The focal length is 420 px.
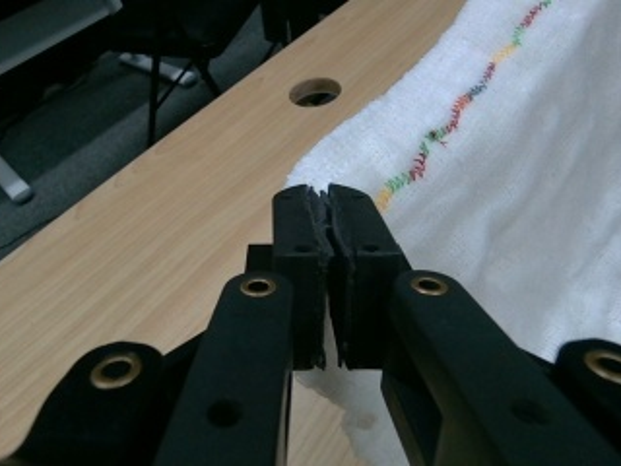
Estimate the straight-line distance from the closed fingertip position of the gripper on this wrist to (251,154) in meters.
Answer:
0.258

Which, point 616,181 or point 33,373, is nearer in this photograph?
point 616,181

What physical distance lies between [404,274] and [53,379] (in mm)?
251

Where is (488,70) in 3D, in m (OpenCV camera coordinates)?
(0.067, -0.062, 0.163)

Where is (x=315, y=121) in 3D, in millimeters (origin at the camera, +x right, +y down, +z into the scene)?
(4, -98, 371)

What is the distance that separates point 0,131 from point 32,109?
0.546 feet

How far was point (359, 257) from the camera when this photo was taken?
0.264 ft

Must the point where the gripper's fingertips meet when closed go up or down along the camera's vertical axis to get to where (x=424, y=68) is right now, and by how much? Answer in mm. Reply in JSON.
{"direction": "up", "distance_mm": 58}

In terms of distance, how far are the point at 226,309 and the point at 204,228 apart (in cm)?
24.7

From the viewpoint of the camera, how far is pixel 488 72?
6.40 inches

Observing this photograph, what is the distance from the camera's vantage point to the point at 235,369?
0.057 metres

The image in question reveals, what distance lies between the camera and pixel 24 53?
58.55 inches

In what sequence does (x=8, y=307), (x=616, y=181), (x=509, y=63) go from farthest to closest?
(x=8, y=307)
(x=616, y=181)
(x=509, y=63)

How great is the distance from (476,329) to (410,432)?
2.0cm

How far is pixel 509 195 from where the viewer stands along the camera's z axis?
0.160 metres

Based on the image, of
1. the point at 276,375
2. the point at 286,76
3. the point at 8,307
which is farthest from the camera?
the point at 286,76

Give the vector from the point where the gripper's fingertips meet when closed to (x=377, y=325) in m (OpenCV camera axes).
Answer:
(0.014, 0.023, -0.024)

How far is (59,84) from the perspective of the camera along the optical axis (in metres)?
1.881

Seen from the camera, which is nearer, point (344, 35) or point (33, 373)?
point (33, 373)

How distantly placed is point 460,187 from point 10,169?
1.742 meters

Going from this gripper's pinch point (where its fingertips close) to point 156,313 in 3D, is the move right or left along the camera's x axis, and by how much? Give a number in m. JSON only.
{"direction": "left", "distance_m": 0.098}

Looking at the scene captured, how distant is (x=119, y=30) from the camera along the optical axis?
44.93 inches

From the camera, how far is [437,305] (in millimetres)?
69

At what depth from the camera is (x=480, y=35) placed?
6.75 inches

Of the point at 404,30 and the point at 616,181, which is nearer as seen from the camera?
the point at 616,181

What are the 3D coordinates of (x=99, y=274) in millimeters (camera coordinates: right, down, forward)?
(-149, 30, 290)
